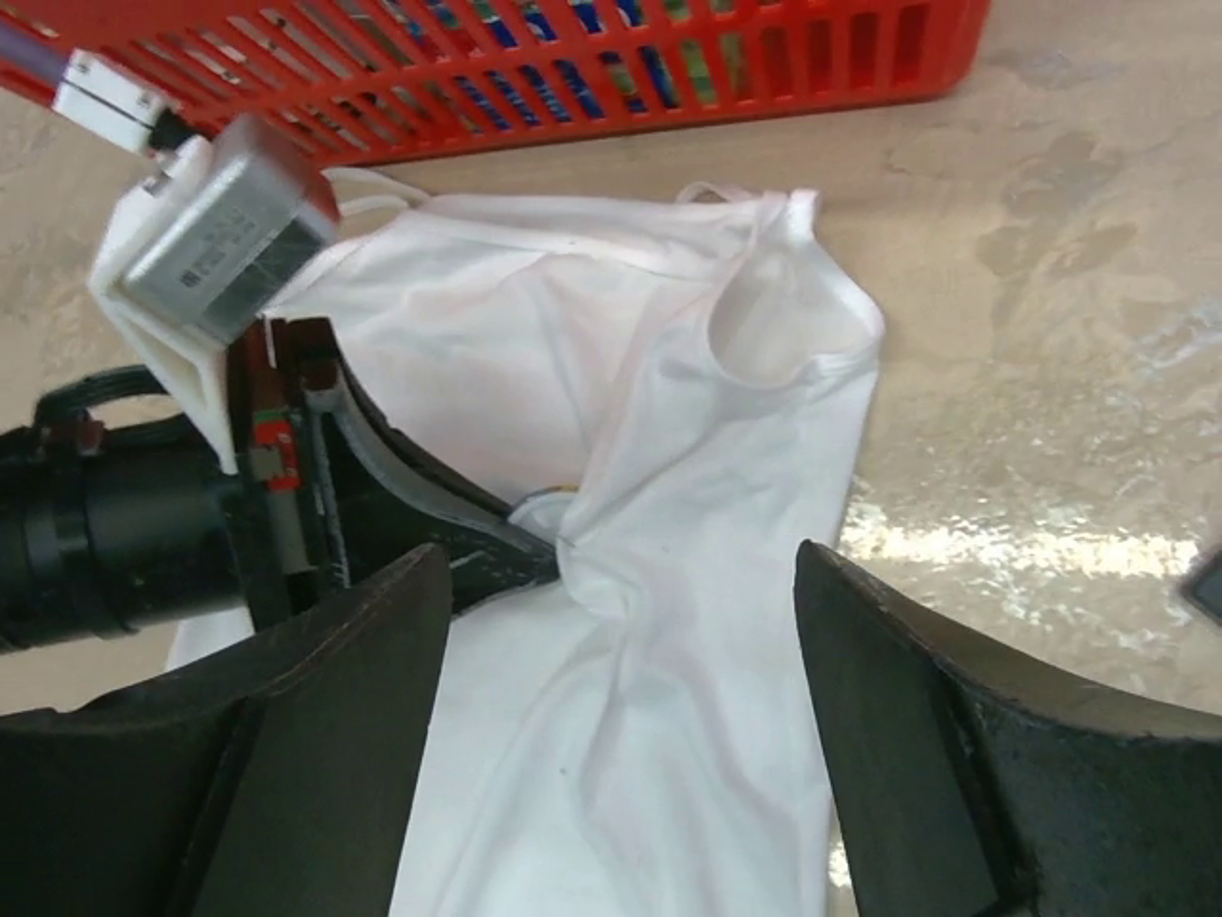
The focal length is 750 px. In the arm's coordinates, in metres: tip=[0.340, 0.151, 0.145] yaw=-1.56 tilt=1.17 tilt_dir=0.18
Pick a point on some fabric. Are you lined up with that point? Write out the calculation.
Fabric: at (652, 373)
Where the gripper would land, going straight down: (751, 610)
Gap right in the picture ≈ -0.027 m
Gap up in the picture ≈ 0.082 m
Picture right, in the arm's axes = (cos(yaw), sin(yaw)) = (cos(-1.56), sin(-1.56)) = (0.011, -1.000)
Picture up, in the arm's axes = (-sin(yaw), cos(yaw)) = (1.000, 0.011)
Move = gap right × picture right + gap up × picture up = -0.027 × (0.011, -1.000) + 0.082 × (1.000, 0.011) = (0.082, 0.028) m
New position = tip + move = (0.340, 0.151) + (0.082, 0.028) = (0.422, 0.179) m
Distance to move = √(0.082² + 0.028²) = 0.087 m
Lined up (within 0.02 m)? 0.087 ≥ 0.02, so no
